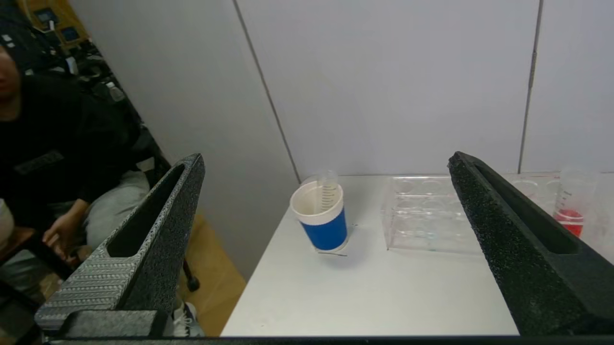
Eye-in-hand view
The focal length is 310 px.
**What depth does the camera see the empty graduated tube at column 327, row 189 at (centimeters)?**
approximately 49.7 cm

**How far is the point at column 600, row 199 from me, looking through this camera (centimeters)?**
approximately 45.2 cm

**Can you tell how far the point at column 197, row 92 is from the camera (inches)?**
approximately 27.0 in

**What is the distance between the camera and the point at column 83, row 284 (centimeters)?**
approximately 6.7 cm

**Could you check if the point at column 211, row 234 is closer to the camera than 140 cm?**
no

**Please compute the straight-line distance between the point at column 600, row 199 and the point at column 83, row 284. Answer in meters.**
approximately 0.620 m

